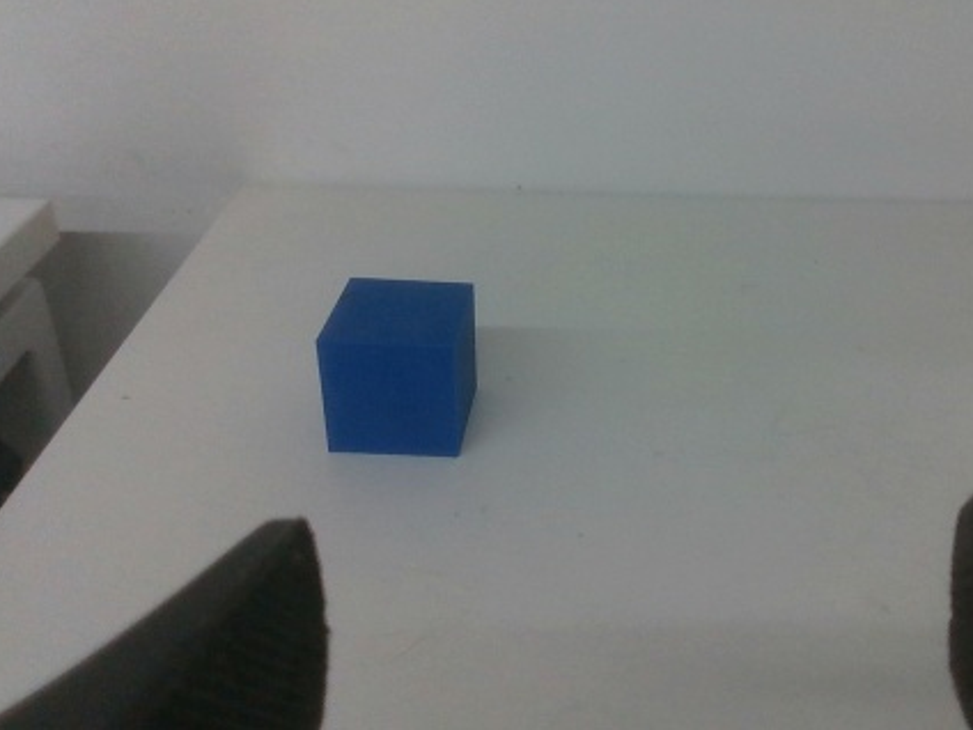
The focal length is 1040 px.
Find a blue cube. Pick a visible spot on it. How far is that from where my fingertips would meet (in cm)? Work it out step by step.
Where the fingertips would meet: at (656, 571), depth ≈ 11.9 cm
Blue cube: at (395, 370), depth ≈ 38.8 cm
Forward = object depth - fingertip depth = 38.8 - 11.9 = 26.9 cm
Right of the fingertips ≈ -8.9 cm
Down from the fingertips ≈ -1.0 cm
Straight-line distance = √(forward² + right² + down²) = √(26.9² + (-8.9)² + (-1.0)²) = 28.4 cm
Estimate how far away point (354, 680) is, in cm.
31.8
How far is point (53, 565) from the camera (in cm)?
35.9
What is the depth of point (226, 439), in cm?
42.3
